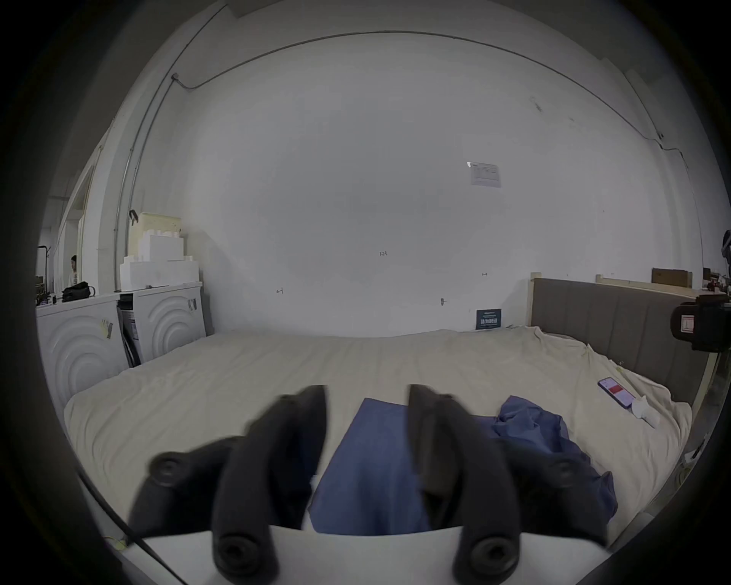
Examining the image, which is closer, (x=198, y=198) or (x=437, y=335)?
(x=437, y=335)

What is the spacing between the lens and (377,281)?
1.225 metres

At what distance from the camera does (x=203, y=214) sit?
1.266 metres

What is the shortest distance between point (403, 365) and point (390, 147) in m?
1.211

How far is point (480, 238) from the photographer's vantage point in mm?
1151

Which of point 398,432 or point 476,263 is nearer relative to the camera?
point 398,432

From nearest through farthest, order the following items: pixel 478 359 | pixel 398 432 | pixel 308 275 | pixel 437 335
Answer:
pixel 398 432, pixel 478 359, pixel 437 335, pixel 308 275

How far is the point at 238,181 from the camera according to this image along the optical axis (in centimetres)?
121.0

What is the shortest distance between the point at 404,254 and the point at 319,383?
0.835 metres

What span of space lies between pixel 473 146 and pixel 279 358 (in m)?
1.651

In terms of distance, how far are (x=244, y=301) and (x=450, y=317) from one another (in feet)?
4.349

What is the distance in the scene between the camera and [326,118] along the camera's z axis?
111.2 cm

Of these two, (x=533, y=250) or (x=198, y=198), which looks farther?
(x=198, y=198)

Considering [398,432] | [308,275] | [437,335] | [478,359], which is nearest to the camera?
[398,432]

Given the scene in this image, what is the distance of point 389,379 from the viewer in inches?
26.62

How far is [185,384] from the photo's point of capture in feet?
1.769

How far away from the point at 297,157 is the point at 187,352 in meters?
1.301

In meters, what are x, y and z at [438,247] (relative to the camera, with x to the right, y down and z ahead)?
(0.416, -0.262, 1.179)

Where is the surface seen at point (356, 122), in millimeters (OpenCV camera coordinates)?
(-60, -1100, 1107)

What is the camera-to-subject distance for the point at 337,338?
3.845 ft

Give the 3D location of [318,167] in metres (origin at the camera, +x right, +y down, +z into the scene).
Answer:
(-0.295, -0.779, 1.166)

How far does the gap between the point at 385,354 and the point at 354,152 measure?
1155mm

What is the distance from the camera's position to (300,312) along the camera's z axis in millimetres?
1277
